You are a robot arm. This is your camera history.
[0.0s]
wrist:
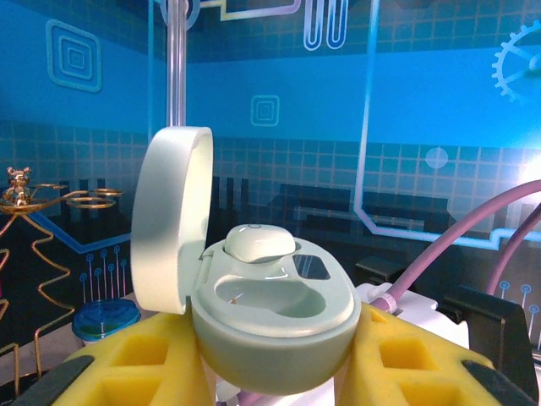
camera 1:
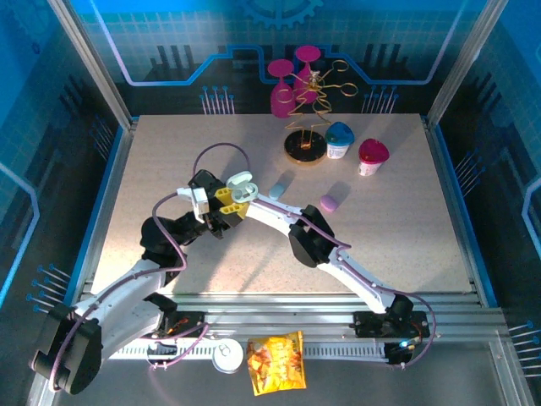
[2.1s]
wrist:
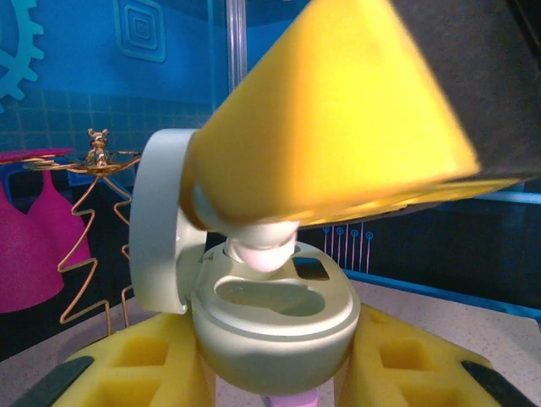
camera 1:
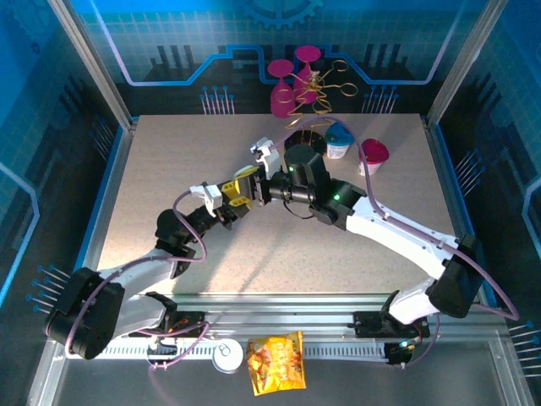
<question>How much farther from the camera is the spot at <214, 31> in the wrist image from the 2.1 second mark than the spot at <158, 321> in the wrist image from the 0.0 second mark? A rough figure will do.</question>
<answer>737 mm</answer>
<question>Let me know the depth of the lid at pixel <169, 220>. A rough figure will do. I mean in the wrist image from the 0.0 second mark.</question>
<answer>roughly 54 mm</answer>
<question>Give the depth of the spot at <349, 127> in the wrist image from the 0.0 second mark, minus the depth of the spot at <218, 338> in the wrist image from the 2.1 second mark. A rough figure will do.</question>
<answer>688 mm</answer>
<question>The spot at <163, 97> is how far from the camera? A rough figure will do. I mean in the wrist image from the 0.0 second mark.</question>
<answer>roughly 871 mm</answer>
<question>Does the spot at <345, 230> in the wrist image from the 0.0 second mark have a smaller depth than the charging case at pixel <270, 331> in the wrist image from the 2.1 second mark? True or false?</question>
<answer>false</answer>
